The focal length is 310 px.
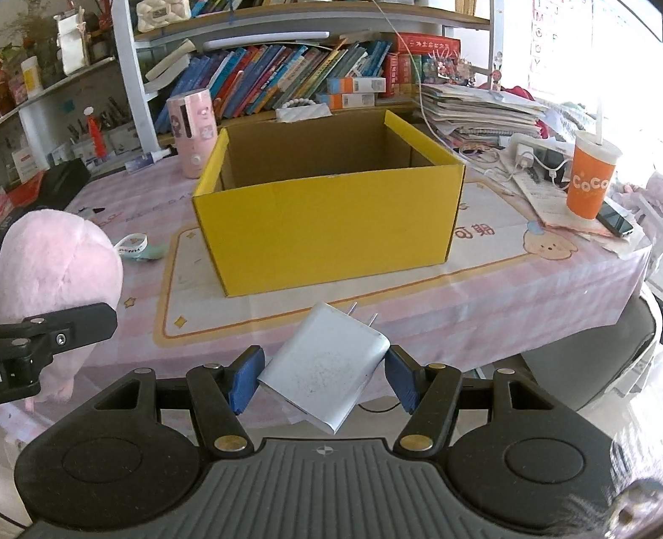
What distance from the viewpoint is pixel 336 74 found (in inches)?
27.83

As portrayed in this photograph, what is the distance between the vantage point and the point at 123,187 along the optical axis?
56.0 centimetres

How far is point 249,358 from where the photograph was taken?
0.115 metres

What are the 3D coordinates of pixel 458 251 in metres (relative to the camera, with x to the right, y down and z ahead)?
(0.149, -0.021, 0.349)

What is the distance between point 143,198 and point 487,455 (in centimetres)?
61.7

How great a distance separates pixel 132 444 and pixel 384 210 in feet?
0.841

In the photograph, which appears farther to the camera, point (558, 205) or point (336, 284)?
point (558, 205)

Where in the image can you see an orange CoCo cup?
[589, 177]

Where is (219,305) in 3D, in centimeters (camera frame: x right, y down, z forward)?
(-11.2, 3.5, 30.1)

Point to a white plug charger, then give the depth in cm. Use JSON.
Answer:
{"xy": [325, 367], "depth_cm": 12.1}

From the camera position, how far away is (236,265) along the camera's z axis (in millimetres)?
282

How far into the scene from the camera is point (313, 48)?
0.657 m

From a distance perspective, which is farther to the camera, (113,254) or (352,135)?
(352,135)

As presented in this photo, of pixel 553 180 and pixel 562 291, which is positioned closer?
pixel 562 291

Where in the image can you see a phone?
(615, 219)

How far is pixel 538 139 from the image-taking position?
521 millimetres

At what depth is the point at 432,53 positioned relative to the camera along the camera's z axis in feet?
2.352

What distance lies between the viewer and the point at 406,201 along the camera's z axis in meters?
0.270

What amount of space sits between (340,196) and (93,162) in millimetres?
842

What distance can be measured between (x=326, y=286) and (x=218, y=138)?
0.724 ft

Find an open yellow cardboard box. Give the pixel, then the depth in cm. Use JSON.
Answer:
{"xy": [330, 237], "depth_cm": 28.1}
